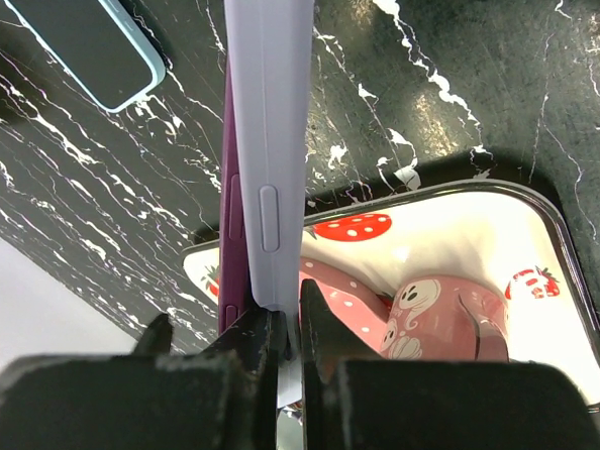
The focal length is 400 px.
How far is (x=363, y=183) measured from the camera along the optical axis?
269mm

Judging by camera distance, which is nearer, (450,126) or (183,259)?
(450,126)

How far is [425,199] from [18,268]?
28.57 inches

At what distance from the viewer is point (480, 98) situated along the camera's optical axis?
201 mm

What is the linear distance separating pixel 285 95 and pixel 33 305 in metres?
0.80

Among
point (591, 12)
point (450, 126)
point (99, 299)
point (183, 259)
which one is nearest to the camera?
point (591, 12)

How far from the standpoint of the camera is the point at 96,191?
1.360ft

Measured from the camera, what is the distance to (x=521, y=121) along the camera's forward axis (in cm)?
20.1

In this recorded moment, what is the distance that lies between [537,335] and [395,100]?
219 millimetres

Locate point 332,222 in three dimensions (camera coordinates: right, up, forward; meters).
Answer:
(0.025, 0.002, 0.301)

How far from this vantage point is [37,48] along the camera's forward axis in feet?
0.97

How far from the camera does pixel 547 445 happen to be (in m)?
0.03

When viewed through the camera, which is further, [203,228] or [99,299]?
[99,299]

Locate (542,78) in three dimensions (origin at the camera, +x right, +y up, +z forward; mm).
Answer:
(113, 68, 184)

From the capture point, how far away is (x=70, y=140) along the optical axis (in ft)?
1.20

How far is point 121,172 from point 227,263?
0.31 m

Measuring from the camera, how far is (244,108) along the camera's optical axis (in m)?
0.07

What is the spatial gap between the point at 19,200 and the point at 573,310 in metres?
0.61

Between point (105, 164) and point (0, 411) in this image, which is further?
point (105, 164)

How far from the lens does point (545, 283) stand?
263 mm

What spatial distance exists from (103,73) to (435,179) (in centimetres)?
23.4

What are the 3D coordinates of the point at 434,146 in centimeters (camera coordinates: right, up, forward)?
(7.8, 4.5, 23.0)

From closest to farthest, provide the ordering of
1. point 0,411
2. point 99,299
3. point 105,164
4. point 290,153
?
point 0,411 → point 290,153 → point 105,164 → point 99,299
